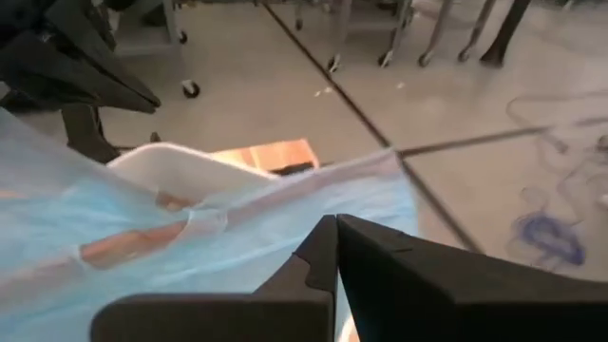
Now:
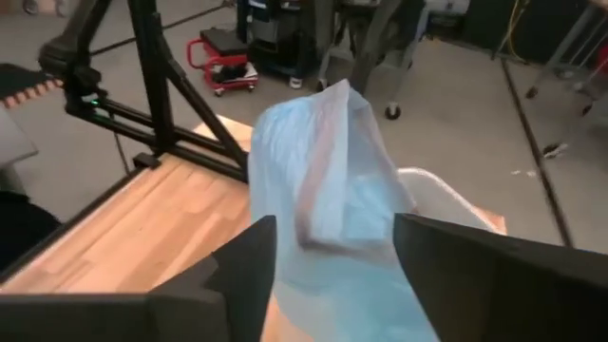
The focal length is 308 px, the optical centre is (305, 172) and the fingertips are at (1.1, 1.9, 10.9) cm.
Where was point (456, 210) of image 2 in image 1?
[216, 170]
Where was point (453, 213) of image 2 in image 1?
[215, 174]
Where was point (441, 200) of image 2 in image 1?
[195, 167]
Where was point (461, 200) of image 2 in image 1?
[216, 159]
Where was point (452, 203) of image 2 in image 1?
[209, 165]
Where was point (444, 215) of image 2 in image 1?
[208, 180]
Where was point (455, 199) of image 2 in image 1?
[208, 159]
